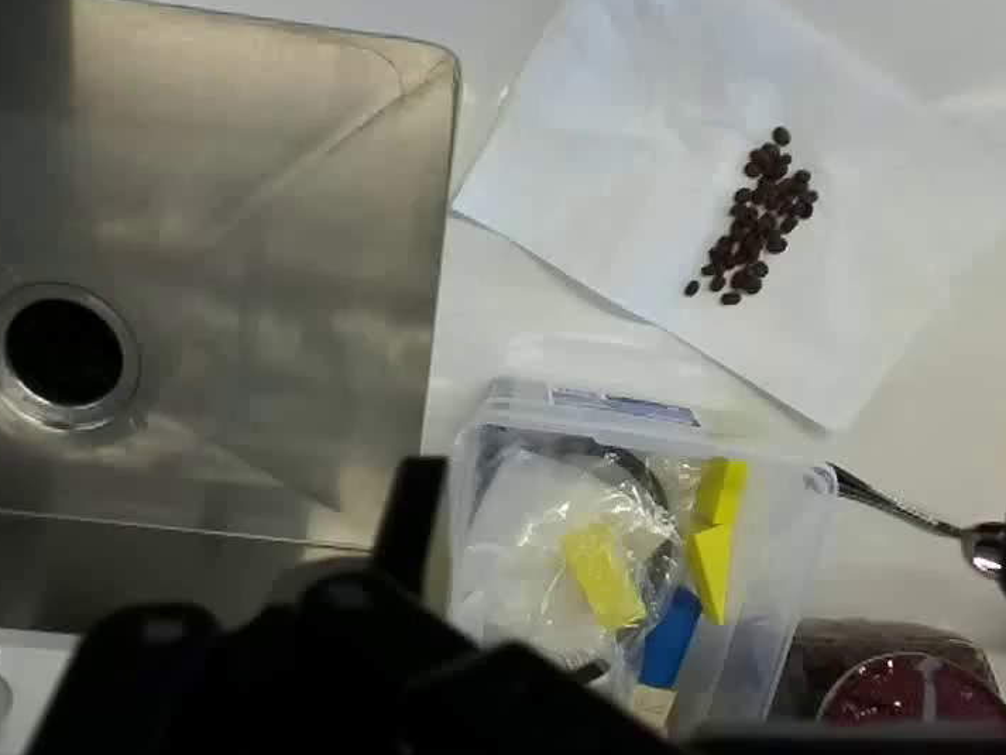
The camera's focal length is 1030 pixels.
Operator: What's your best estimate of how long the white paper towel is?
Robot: ~274 millimeters
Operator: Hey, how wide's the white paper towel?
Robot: ~179 millimeters
